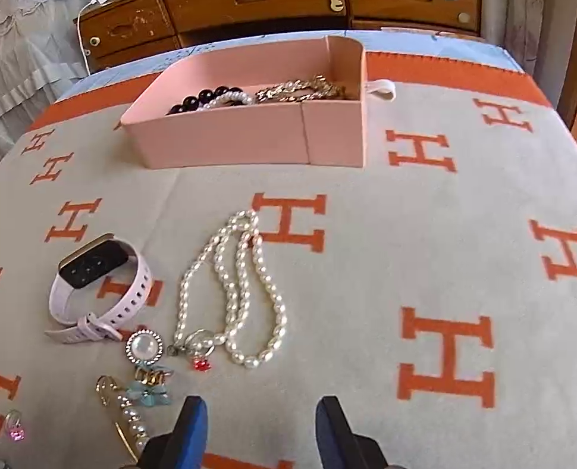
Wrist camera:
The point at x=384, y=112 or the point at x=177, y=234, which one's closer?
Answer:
the point at x=177, y=234
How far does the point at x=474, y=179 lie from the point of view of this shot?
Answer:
about 8.5 in
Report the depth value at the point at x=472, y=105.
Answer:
about 11.0 in
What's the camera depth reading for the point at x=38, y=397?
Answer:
about 6.2 in
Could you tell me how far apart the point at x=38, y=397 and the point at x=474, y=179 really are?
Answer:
about 11.8 in
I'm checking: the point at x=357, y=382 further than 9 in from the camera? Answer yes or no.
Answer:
no
